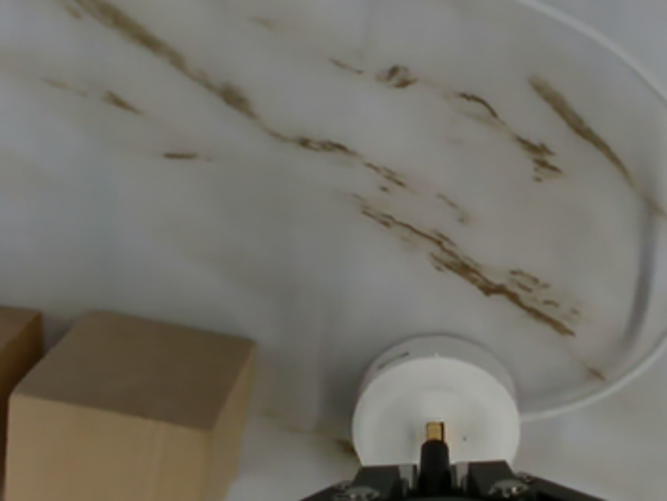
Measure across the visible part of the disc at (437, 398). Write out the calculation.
True size ≈ 5.5 cm
Edges: (356, 400), (513, 397)
Size in the image = √((513 − 356)² + (400 − 397)²) = 157 px
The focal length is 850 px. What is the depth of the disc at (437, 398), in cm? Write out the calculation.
Distance = focal length × true size / size in the image = 850 × 5.5 / 157 = 29.8 cm
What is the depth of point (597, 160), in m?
0.28
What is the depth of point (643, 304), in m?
0.30
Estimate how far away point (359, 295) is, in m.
0.30
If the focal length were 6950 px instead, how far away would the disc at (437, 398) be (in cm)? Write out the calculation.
Distance = focal length × true size / size in the image = 6950 × 5.5 / 157 = 243.5 cm
